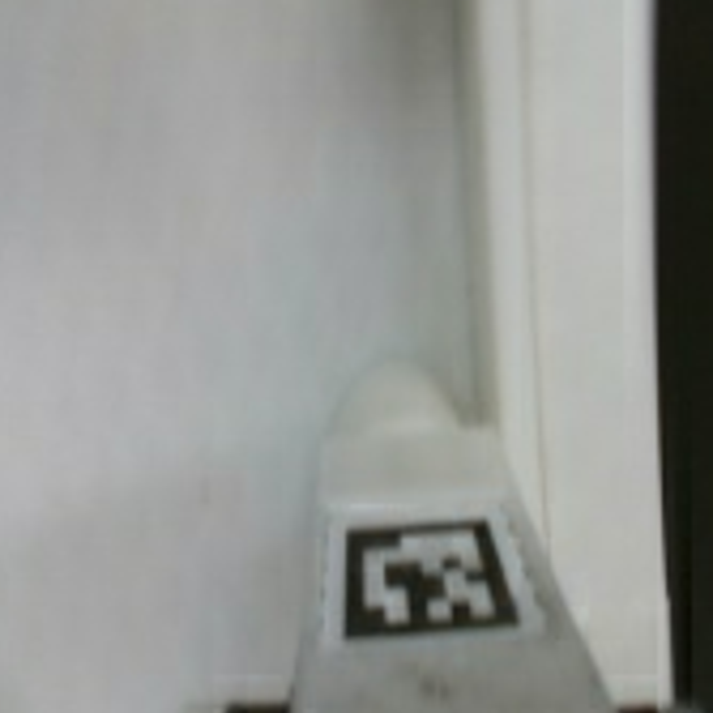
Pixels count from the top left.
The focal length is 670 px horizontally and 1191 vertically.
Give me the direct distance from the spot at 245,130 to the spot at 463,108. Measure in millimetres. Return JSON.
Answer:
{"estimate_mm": 44}
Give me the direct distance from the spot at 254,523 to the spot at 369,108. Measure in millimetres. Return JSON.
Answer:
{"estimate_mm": 56}
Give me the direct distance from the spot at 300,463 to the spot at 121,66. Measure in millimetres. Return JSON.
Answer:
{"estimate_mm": 57}
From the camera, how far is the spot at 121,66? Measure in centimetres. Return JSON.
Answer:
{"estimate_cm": 13.4}
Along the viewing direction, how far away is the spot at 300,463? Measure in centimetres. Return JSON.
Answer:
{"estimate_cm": 14.6}
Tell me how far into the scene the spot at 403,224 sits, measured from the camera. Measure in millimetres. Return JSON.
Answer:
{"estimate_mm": 139}
